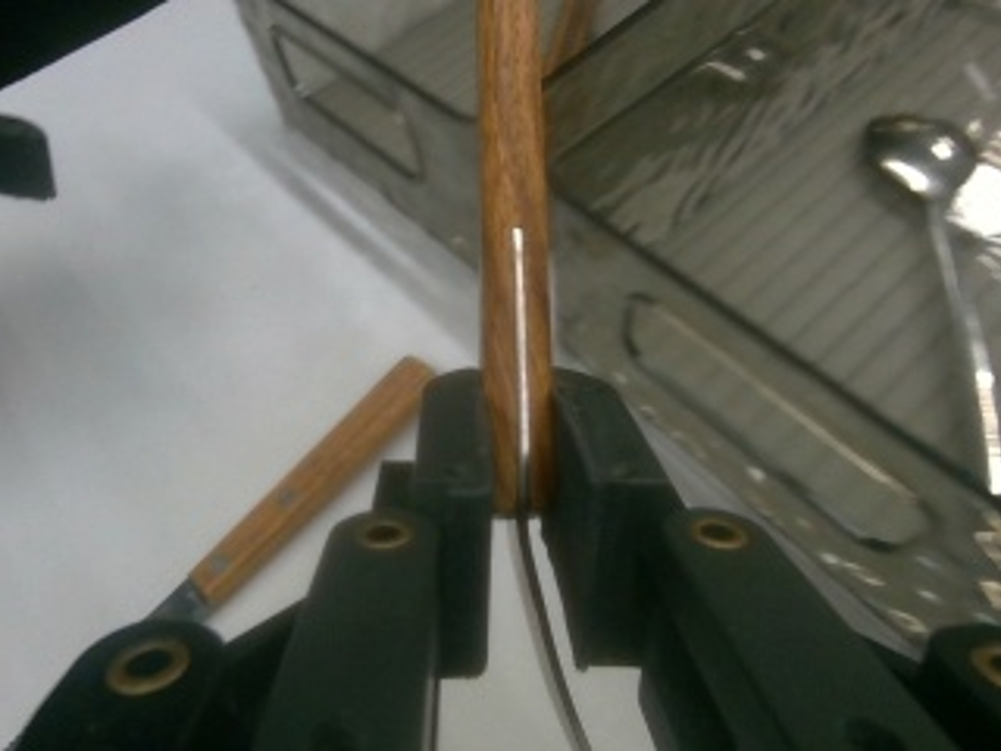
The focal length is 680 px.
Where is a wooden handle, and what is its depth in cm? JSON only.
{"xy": [383, 414], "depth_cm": 21.8}
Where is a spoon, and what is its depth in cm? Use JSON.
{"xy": [921, 148], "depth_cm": 25.5}
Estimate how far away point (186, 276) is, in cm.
27.4
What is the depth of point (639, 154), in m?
0.20
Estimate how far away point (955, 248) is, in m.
0.23
